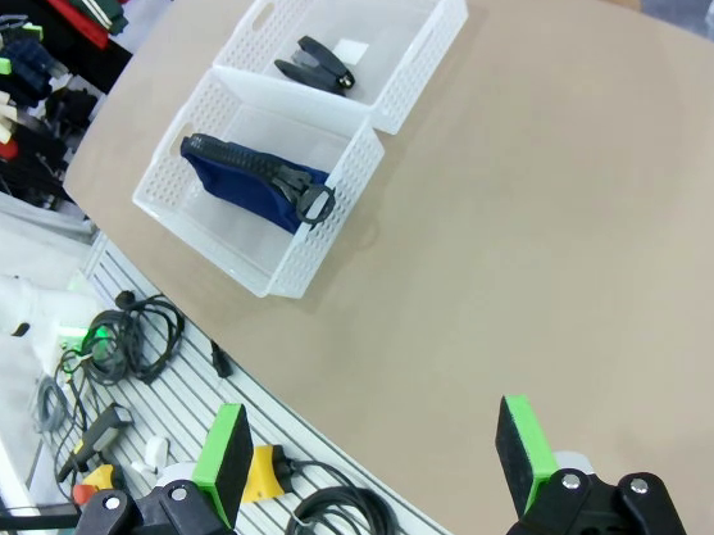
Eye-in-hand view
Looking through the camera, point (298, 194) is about 0.46 meters away.
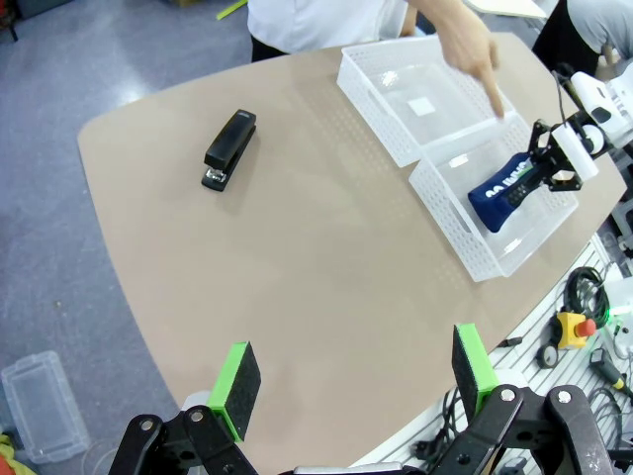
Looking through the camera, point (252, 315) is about 0.42 meters away.
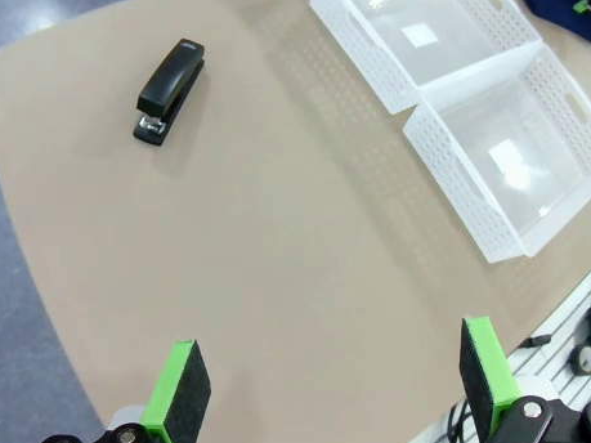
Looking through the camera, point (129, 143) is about 0.46 meters away.
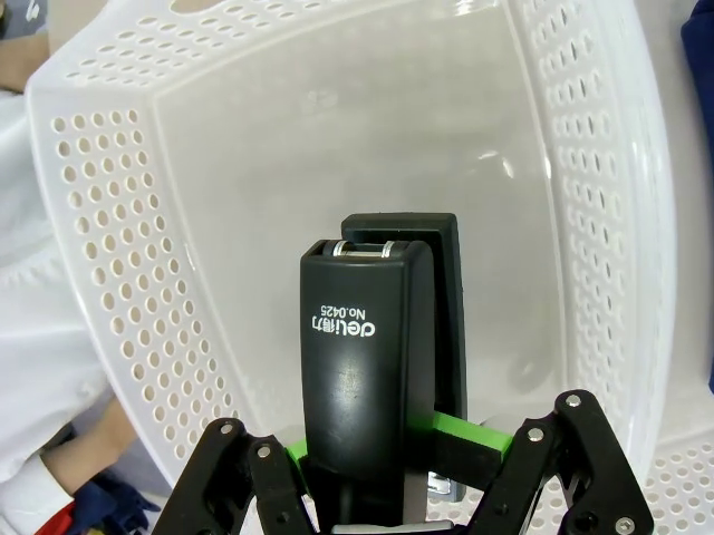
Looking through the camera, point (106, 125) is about 0.16 meters away.
